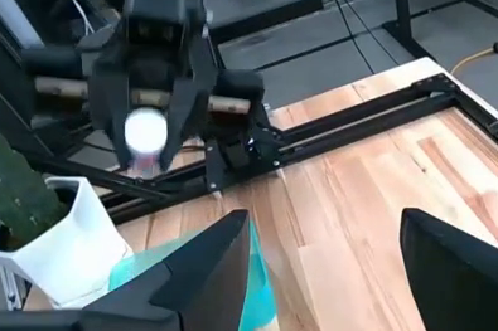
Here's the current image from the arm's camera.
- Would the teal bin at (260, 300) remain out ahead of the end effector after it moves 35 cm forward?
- No.
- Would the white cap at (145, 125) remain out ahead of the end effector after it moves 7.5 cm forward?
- Yes.
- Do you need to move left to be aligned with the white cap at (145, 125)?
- Yes.
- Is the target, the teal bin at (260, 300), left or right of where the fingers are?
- Left!
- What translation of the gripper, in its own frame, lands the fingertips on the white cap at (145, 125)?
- 11.0 cm to the left; 2.3 cm down; 16.9 cm forward.
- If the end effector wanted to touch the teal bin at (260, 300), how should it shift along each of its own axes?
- 4.4 cm to the left; 23.9 cm down; 25.2 cm forward.
